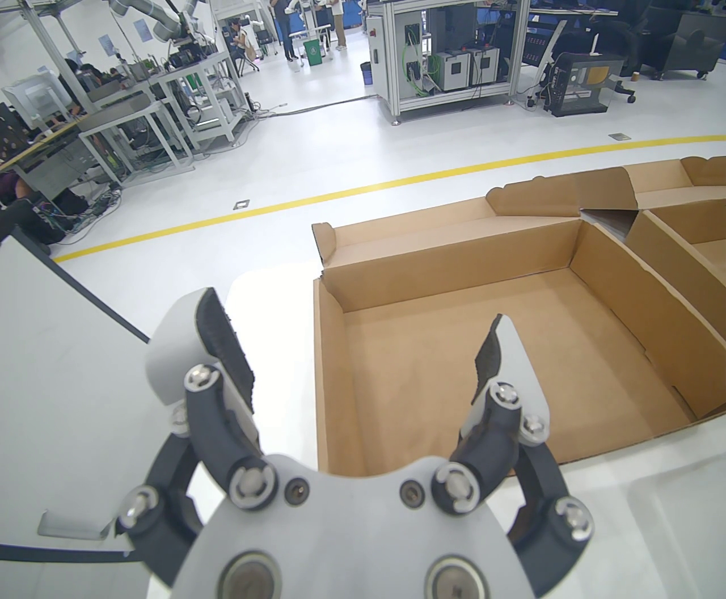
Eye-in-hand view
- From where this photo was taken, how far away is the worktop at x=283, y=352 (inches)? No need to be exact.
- Close to 13 in.
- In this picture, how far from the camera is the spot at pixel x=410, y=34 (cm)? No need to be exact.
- I'd say 222 cm.
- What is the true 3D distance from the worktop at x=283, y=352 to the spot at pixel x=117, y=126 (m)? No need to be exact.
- That's roughly 4.30 m.
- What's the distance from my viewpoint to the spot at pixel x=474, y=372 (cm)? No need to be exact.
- 27 cm, roughly.
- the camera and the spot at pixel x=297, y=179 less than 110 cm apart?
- No.
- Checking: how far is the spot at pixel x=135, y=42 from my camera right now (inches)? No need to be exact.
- About 146 in.
